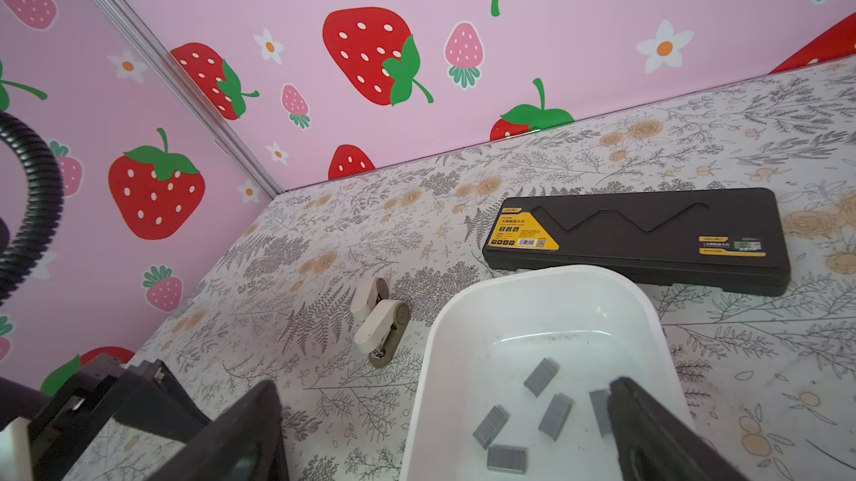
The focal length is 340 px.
fingers to the stapler how far
In cm, please. Digits only. -> 27.9
How far are the pincers' tips from the white tray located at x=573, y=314 (cm)? Digits only. -> 21.4
What is the distance that the fingertips are from the black case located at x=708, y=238 (cm)? Digits only. -> 28.0
